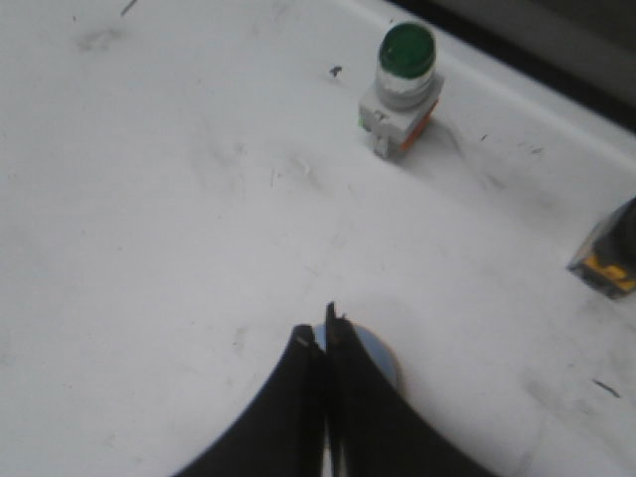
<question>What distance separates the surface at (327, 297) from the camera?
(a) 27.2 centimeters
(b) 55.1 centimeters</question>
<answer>a</answer>
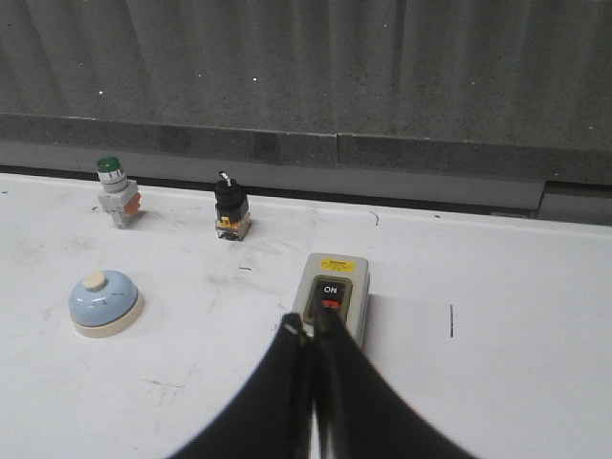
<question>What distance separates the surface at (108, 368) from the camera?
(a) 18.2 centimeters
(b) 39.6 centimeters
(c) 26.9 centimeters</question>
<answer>b</answer>
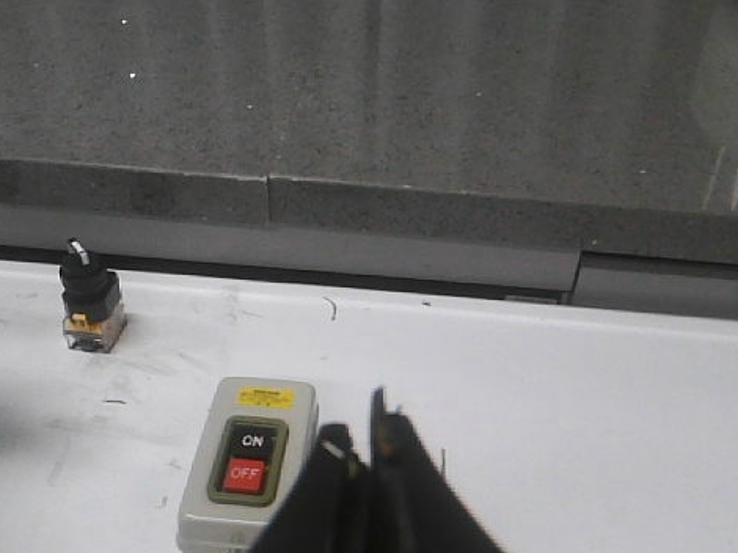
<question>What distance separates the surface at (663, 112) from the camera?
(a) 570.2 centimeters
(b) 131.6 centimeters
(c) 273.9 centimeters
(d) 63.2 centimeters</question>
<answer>d</answer>
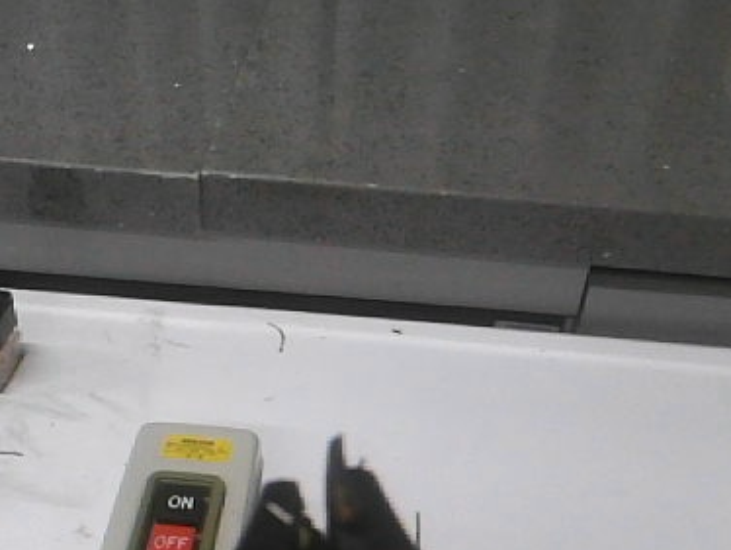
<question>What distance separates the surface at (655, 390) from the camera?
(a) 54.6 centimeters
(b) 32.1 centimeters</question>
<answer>a</answer>
